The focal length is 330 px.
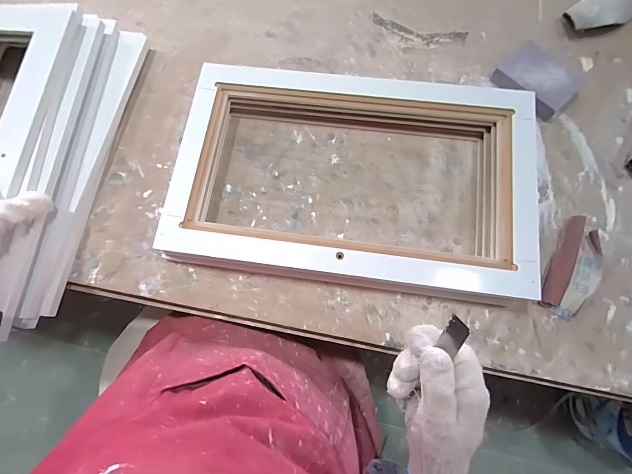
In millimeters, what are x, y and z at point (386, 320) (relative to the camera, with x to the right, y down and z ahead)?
(83, 99, 387)

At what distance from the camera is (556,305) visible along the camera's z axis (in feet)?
1.220

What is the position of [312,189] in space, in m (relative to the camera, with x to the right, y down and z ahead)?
(-0.004, -0.063, 0.435)

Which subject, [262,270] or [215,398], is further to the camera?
[262,270]

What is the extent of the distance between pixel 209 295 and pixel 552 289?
0.407 metres

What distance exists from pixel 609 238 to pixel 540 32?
0.319 meters

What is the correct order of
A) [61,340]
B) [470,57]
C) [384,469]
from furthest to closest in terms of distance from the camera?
[61,340] > [470,57] > [384,469]

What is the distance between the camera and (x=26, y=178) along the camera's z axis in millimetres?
375

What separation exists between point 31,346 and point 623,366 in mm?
1496

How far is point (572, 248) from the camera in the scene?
15.16 inches

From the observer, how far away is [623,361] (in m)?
0.366

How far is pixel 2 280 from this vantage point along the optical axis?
34.7 centimetres

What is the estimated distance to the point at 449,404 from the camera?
0.859 ft

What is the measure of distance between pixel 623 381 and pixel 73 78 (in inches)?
29.42

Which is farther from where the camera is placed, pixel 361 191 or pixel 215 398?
pixel 361 191

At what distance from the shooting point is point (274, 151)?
450 millimetres

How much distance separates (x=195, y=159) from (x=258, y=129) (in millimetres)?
106

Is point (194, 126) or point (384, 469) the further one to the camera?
point (194, 126)

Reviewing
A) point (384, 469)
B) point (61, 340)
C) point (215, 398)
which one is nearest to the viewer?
point (215, 398)

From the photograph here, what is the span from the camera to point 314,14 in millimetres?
512

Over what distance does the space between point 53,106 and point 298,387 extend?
445mm

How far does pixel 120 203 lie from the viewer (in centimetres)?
44.1

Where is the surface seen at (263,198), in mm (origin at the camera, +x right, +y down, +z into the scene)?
(-70, -51, 435)
